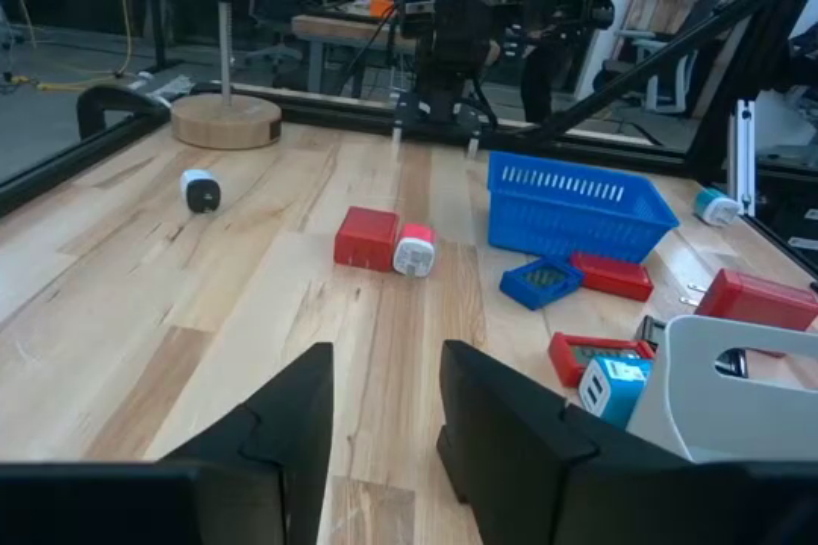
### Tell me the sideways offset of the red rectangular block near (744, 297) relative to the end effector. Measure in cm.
right 26.9

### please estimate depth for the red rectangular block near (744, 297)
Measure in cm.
34.3

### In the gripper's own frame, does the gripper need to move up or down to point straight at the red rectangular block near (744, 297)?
down

